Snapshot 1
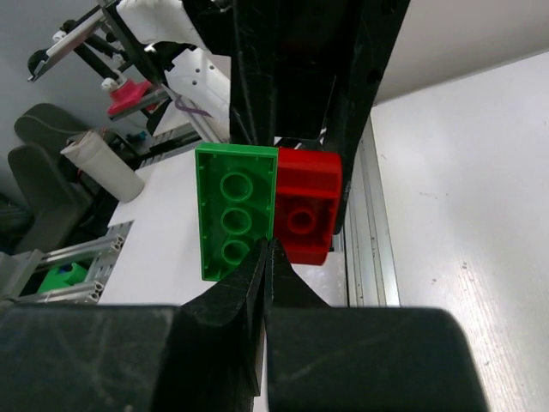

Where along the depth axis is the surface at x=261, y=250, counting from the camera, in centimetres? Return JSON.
{"value_cm": 12.5}
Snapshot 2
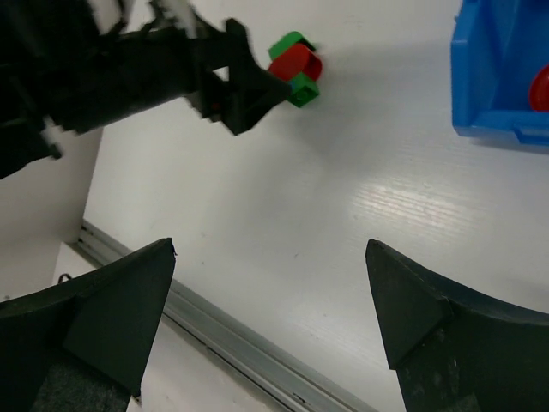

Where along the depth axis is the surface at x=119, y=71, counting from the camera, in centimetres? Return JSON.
{"value_cm": 24.6}
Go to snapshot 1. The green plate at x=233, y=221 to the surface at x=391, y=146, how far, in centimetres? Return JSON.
{"value_cm": 51.2}
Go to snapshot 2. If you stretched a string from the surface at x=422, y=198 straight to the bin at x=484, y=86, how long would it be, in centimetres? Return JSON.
{"value_cm": 10.6}
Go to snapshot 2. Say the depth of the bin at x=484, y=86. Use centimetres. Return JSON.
{"value_cm": 25.3}
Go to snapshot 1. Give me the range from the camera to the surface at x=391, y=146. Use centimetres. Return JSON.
{"value_cm": 59.9}
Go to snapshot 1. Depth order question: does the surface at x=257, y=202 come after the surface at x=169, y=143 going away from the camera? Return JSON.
{"value": false}
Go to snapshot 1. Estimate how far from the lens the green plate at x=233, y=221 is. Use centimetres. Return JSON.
{"value_cm": 14.7}
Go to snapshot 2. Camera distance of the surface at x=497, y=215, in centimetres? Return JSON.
{"value_cm": 27.6}
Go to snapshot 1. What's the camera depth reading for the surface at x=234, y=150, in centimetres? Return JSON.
{"value_cm": 13.1}
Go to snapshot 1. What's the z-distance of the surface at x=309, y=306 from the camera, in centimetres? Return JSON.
{"value_cm": 7.8}
